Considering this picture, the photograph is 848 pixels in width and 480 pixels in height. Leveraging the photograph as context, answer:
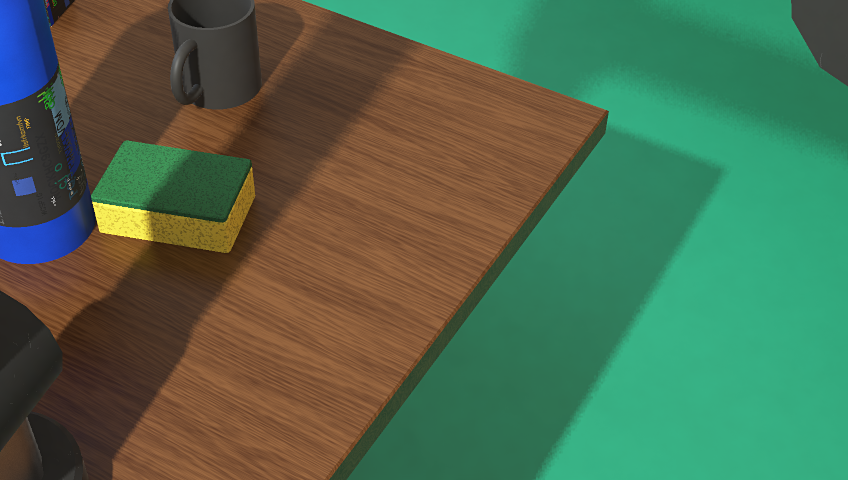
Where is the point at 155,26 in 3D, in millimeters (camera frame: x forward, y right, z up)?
(1148, -261, 207)

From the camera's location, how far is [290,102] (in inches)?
42.09

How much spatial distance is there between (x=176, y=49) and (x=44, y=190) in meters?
0.214

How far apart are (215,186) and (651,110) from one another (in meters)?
1.263

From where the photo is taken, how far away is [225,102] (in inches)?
41.56

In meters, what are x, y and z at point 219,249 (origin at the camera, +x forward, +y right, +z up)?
(0.929, -0.161, -0.007)

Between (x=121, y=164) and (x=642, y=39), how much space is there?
1.443m

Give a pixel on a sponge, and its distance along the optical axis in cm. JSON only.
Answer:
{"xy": [174, 196], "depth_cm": 91.9}

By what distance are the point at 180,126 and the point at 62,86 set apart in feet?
0.621

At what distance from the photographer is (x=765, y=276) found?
1771mm

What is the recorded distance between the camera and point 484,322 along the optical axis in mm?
1695

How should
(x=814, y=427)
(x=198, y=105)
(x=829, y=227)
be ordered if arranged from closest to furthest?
(x=198, y=105)
(x=814, y=427)
(x=829, y=227)

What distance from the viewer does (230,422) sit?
2.683 ft

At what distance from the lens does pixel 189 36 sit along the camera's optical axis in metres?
1.008

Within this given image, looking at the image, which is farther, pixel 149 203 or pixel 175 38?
pixel 175 38

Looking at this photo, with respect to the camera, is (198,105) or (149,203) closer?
(149,203)

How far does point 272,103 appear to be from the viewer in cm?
106.7

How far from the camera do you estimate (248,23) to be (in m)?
1.020
